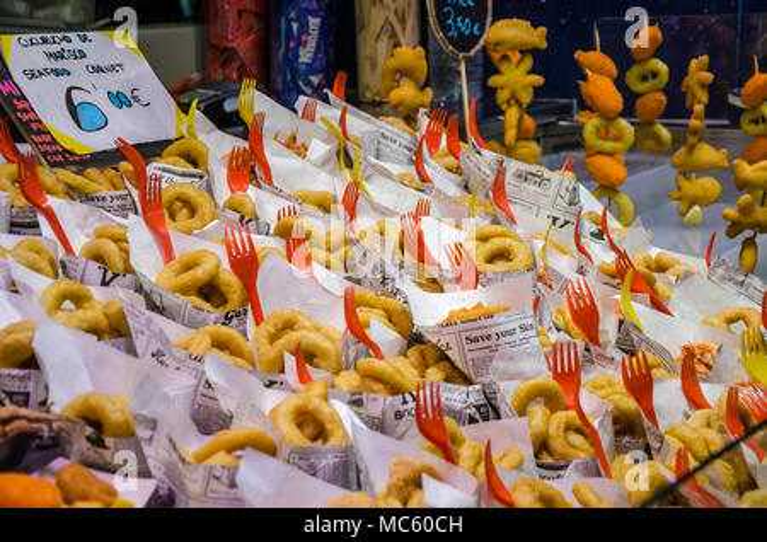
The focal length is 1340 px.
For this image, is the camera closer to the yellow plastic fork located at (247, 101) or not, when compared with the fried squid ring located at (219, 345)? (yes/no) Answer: no
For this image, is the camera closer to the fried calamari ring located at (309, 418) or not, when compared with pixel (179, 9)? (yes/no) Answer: yes
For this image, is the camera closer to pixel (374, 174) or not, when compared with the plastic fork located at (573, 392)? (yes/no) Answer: no
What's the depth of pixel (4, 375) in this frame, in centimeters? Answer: Pixel (4, 375) appears at a camera distance of 106.0 cm.
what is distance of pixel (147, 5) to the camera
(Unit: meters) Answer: Pixel (147, 5) is at a depth of 2.288 m.
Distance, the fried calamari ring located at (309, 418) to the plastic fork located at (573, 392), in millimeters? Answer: distance from the fried calamari ring located at (309, 418) to the plastic fork located at (573, 392) is roughly 238 mm
